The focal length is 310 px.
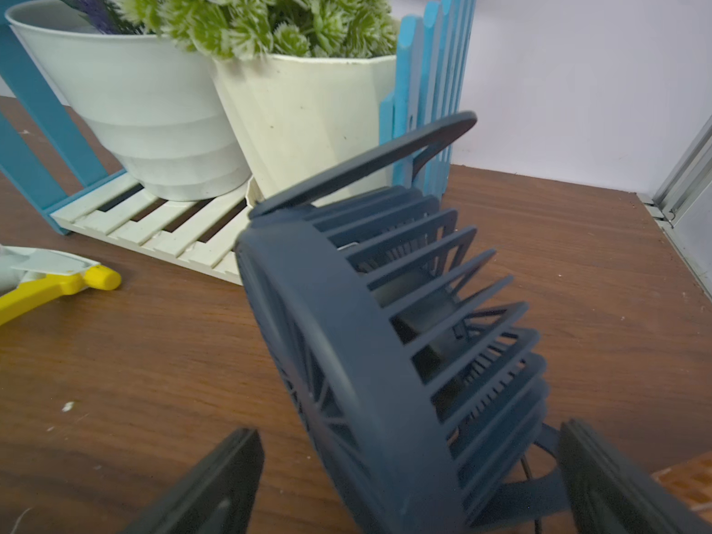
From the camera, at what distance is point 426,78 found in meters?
0.157

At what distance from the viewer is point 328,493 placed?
0.161 m

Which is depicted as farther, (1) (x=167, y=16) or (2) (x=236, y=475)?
(1) (x=167, y=16)

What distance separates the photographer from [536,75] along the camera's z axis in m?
0.321

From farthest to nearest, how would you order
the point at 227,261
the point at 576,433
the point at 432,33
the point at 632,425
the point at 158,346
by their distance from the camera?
the point at 227,261
the point at 158,346
the point at 632,425
the point at 432,33
the point at 576,433

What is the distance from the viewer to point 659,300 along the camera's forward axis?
0.235 m

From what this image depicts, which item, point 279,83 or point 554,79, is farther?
point 554,79

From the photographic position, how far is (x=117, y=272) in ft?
0.855

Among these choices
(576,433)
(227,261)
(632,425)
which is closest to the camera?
(576,433)

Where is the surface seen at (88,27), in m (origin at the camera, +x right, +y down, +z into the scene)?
(-0.186, -0.158, 0.247)

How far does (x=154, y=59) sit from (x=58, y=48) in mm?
50

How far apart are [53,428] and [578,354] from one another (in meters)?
0.332

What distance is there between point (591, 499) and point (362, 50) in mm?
213

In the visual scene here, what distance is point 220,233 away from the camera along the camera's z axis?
27.1cm

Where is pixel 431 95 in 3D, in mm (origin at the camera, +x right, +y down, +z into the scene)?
(45, -92, 171)

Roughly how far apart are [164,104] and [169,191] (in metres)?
0.071

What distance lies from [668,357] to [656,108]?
0.286 metres

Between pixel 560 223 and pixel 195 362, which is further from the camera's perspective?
pixel 560 223

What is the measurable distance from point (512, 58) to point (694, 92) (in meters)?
0.210

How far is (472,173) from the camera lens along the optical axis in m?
0.392

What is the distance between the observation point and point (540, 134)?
0.358 meters

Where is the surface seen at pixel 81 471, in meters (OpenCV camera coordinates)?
(-0.140, 0.099, 0.182)

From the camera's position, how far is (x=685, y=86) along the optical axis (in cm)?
28.9
